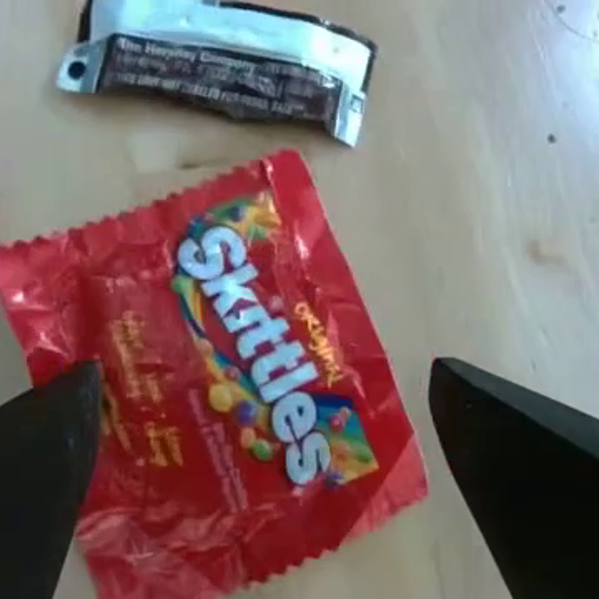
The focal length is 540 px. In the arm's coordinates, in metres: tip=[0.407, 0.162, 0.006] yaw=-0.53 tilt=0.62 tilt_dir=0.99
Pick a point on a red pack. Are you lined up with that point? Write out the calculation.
Red pack: pixel (260, 463)
Going straight down, the gripper lands at: (279, 389)
Offset right in the picture: about -0.004 m
Offset up in the picture: about -0.014 m
Picture right, in the arm's axes = (cos(yaw), sin(yaw)) = (cos(-0.53), sin(-0.53)) = (0.863, -0.506)
Picture up, in the arm's axes = (-sin(yaw), cos(yaw)) = (0.506, 0.863)
Move = offset right * picture right + offset up * picture up = -0.004 * (0.863, -0.506) + (-0.014) * (0.506, 0.863) = (-0.011, -0.010) m
Target = tip + move = (0.407, 0.162) + (-0.011, -0.010) = (0.396, 0.152) m
Distance to move = sqrt((-0.011)^2 + (-0.010)^2) = 0.015 m
Lined up (within 0.02 m)? 0.015 < 0.02, so yes
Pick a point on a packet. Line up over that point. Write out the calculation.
Packet: pixel (253, 60)
Going straight down, the gripper lands at: (279, 389)
Offset right in the picture: about -0.006 m
Offset up in the picture: about 0.077 m
Picture right, in the arm's axes = (cos(yaw), sin(yaw)) = (cos(-0.53), sin(-0.53)) = (0.863, -0.506)
Picture up, in the arm's axes = (-sin(yaw), cos(yaw)) = (0.506, 0.863)
Move = offset right * picture right + offset up * picture up = -0.006 * (0.863, -0.506) + 0.077 * (0.506, 0.863) = (0.034, 0.069) m
Target = tip + move = (0.407, 0.162) + (0.034, 0.069) = (0.441, 0.231) m
Distance to move = sqrt(0.034^2 + 0.069^2) = 0.077 m
Lined up to begin with (within 0.02 m)? 0.077 >= 0.02, so no
